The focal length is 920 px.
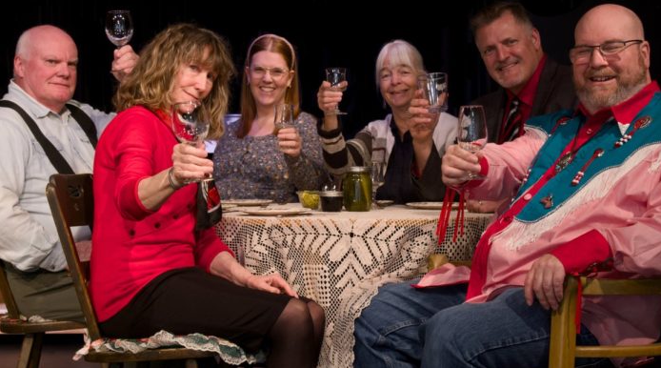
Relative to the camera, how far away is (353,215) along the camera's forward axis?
3.07 meters

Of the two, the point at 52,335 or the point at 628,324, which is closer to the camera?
the point at 628,324

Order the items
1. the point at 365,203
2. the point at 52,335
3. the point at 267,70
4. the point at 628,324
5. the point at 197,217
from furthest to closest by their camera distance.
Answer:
1. the point at 52,335
2. the point at 267,70
3. the point at 365,203
4. the point at 197,217
5. the point at 628,324

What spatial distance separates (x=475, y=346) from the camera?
2284 millimetres

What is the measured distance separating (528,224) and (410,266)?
0.52 metres

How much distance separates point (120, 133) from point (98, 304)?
0.49m

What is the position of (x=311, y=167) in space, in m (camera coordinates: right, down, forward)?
(-0.08, -0.07, 3.98)

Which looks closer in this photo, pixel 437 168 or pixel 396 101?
pixel 437 168

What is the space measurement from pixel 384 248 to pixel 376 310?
25 cm

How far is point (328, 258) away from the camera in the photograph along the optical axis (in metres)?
2.91

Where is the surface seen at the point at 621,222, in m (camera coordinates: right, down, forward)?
(0.75, 0.10, 2.36)

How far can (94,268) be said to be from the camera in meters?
2.62

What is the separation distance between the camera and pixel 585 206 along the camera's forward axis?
8.04ft

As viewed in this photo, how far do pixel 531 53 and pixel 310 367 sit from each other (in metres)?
1.93

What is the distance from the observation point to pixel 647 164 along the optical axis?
2.38 m

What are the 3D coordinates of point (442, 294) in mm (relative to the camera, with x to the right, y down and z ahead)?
(338, 332, 2766)

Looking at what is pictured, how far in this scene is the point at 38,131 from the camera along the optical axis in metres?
3.71

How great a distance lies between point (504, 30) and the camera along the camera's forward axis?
12.9ft

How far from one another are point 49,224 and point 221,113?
3.28 feet

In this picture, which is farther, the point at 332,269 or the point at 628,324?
the point at 332,269

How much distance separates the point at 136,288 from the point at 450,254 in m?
1.04

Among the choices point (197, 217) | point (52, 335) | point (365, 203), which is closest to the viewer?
point (197, 217)

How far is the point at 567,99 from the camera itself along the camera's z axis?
12.2 feet
